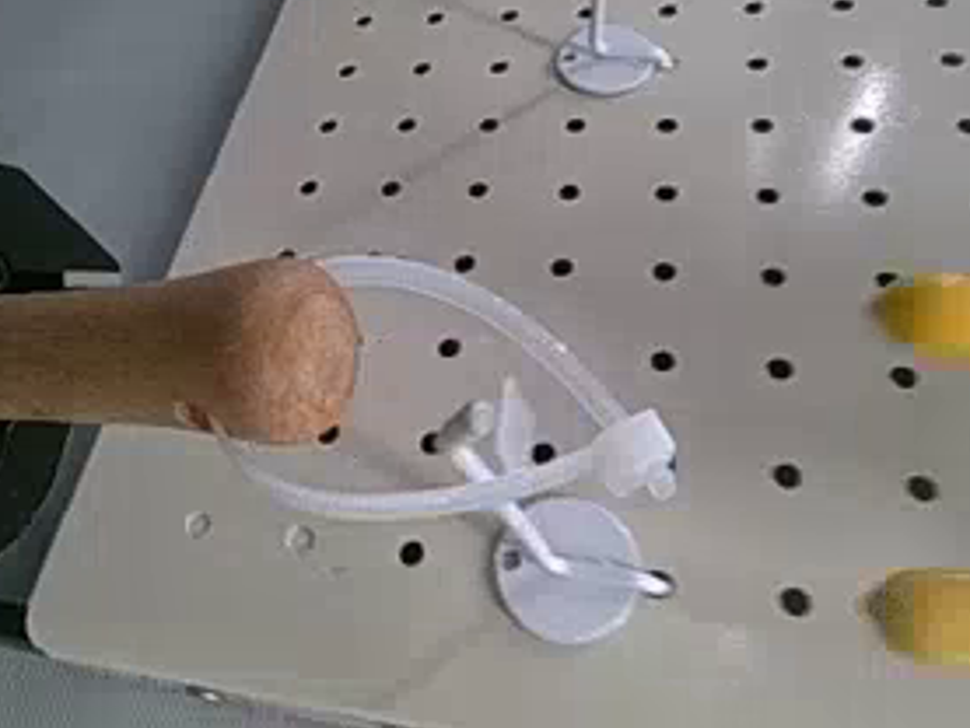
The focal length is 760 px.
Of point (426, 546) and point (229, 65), point (426, 546) is higher.
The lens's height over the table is 21.2 centimeters.
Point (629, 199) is 2.8 centimeters above the table.
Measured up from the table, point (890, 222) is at 2.8 centimeters.
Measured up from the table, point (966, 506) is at 2.8 centimeters.
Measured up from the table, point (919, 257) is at 2.8 centimeters.
